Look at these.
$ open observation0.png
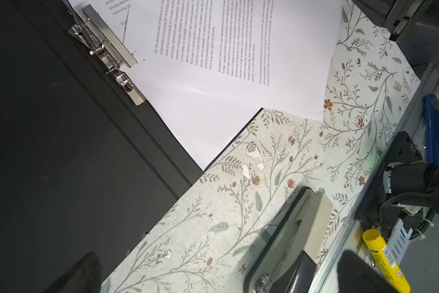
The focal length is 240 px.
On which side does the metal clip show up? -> left
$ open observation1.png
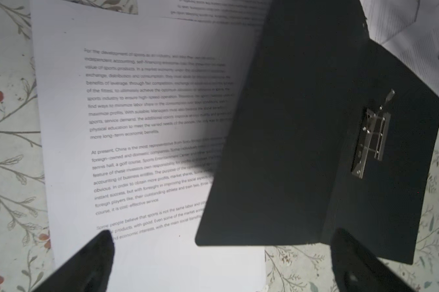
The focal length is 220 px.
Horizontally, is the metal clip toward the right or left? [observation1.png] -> right
